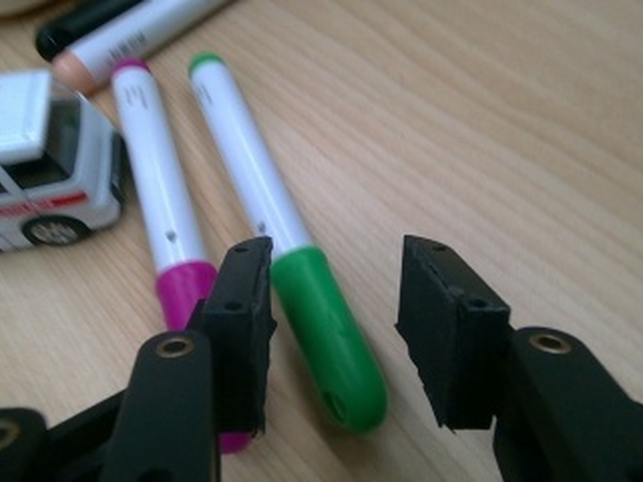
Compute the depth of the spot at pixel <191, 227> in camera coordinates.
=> The distance from the camera to the spot at pixel <191, 227> is 4.8 inches.
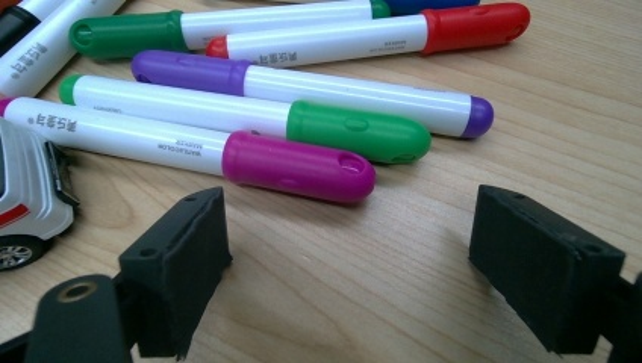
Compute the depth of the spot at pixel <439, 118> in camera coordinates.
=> The distance from the camera to the spot at pixel <439, 118> is 4.6 inches.
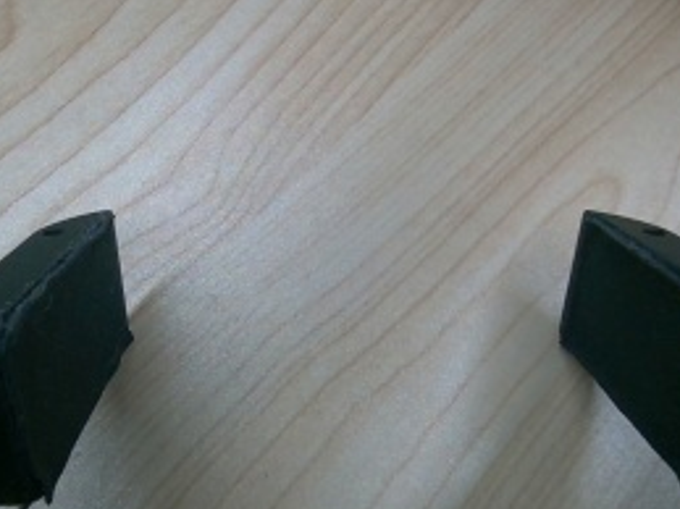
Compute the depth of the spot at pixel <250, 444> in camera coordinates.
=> The distance from the camera to the spot at pixel <250, 444> is 4.4 inches.
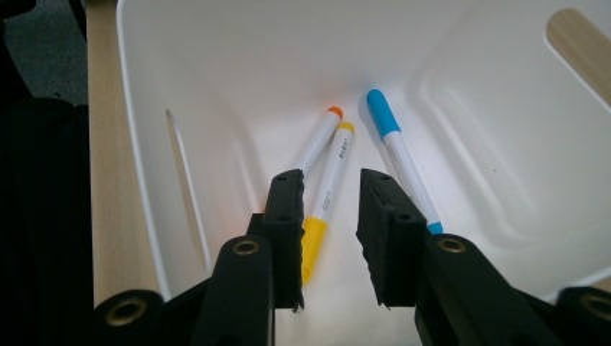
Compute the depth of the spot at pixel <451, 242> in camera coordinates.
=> The distance from the camera to the spot at pixel <451, 242> is 2.7 inches.
